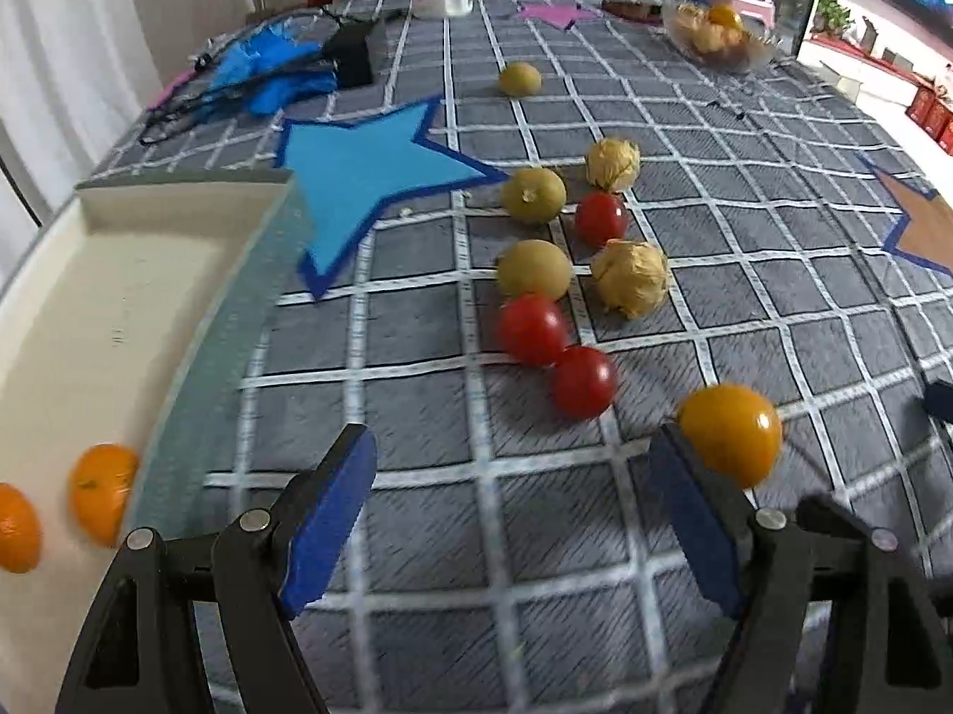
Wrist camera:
Teleop here, how wide is the red cherry tomato near (584,385) so I can set the jaws?
A) 3.7 centimetres
B) 6.7 centimetres
C) 2.0 centimetres
C
The red cherry tomato near (584,385) — depth?
A) 25.8 centimetres
B) 13.1 centimetres
B
